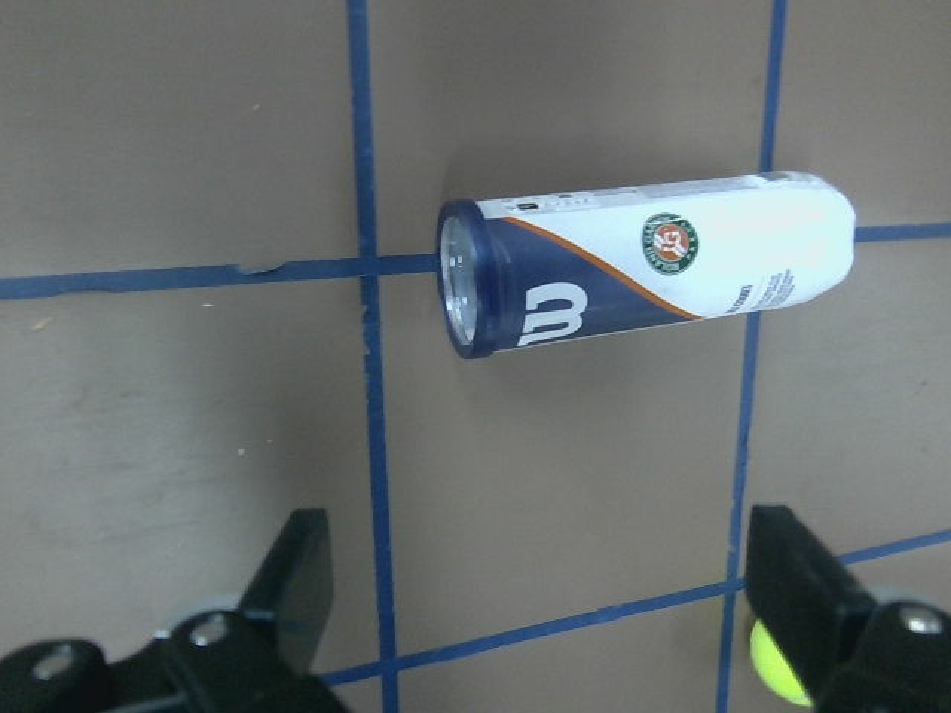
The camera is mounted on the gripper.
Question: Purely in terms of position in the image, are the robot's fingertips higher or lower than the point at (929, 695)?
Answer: Higher

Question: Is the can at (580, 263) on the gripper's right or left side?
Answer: Right

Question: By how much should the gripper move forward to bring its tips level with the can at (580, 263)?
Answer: 16.9 cm

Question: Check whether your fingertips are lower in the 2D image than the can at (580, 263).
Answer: Yes

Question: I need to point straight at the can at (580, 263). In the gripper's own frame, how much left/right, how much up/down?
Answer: 2.7 cm right, 4.6 cm up

